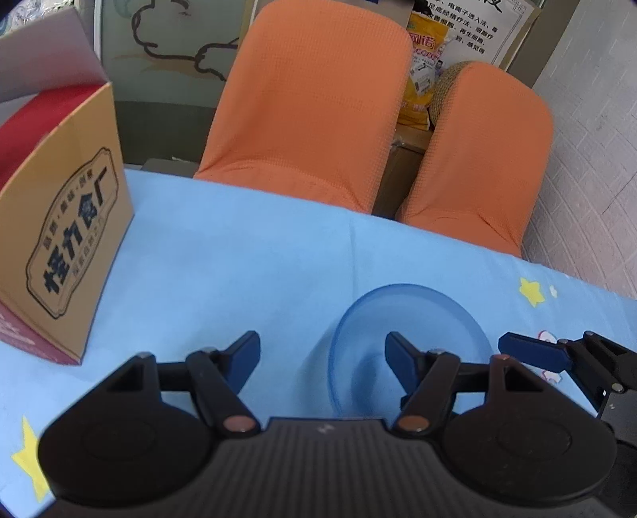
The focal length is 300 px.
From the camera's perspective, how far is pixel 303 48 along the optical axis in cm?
46.4

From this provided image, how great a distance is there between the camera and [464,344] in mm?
159

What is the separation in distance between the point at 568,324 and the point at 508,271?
10.7 centimetres

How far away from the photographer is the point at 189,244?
0.613ft

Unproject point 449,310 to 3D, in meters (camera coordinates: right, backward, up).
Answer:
(0.071, -0.165, -0.027)

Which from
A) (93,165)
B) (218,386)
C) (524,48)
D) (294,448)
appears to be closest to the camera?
(294,448)

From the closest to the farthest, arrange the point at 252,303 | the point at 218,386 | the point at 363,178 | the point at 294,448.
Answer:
the point at 294,448 → the point at 218,386 → the point at 252,303 → the point at 363,178

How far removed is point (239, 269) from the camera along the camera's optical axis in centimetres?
18.7

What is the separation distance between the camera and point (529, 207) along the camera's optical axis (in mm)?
681

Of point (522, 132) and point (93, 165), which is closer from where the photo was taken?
point (93, 165)

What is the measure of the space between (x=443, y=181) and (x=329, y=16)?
1.475ft

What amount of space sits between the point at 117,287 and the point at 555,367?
28.3 centimetres

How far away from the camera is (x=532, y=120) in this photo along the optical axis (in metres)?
0.557

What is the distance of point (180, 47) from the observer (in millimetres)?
810

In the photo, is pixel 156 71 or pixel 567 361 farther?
pixel 156 71

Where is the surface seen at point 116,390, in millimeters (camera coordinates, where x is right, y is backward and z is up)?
(-64, -66, -38)

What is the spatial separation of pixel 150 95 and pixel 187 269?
1.276 metres

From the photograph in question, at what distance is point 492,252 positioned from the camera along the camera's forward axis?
0.897ft

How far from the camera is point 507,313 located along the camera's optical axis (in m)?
0.231

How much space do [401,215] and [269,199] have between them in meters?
0.516

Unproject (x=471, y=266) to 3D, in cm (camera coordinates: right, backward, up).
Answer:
(13.0, -25.1, -0.1)

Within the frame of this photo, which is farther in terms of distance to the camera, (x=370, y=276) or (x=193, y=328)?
(x=370, y=276)

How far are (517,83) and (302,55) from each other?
20.25 inches
